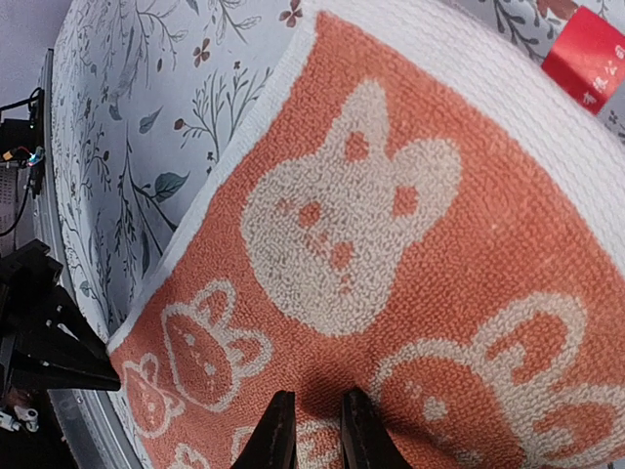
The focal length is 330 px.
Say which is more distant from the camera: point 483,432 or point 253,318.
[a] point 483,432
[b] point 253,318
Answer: b
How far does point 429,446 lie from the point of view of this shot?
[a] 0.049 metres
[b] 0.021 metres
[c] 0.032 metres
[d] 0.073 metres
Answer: d
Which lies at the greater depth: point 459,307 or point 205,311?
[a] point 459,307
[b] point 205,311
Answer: b
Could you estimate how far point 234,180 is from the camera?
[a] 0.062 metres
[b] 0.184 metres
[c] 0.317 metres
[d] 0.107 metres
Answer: d
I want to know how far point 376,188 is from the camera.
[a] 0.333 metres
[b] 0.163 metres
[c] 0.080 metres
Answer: c
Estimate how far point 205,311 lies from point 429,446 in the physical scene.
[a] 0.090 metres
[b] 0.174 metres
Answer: a
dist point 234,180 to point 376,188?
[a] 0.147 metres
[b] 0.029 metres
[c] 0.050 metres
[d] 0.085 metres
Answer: c
